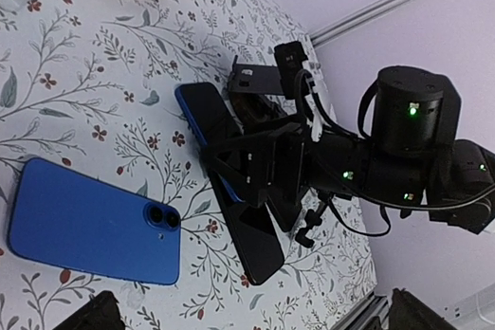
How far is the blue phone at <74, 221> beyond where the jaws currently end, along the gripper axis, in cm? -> 9.7 cm.
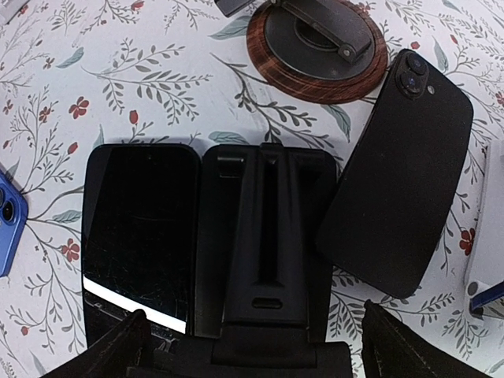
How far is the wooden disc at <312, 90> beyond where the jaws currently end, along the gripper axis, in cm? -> 8.9 cm.
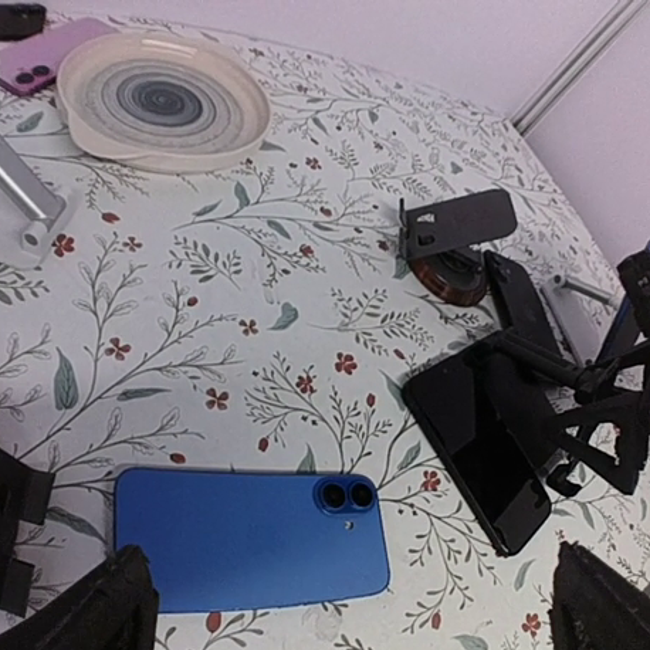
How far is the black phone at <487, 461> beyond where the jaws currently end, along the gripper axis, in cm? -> 19.5 cm.
